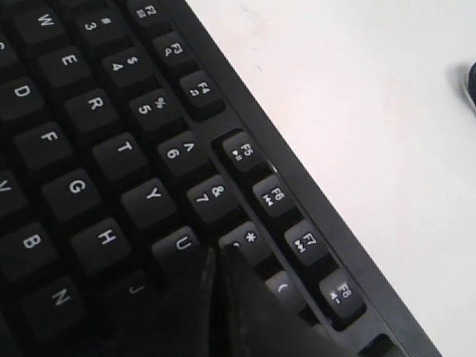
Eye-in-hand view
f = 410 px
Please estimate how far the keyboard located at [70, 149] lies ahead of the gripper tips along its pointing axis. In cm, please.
about 2.8 centimeters
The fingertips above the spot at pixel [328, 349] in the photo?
yes
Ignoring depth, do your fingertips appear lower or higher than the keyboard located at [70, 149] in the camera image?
lower
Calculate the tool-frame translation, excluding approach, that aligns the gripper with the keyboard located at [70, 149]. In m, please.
0.046 meters left; 0.037 meters up
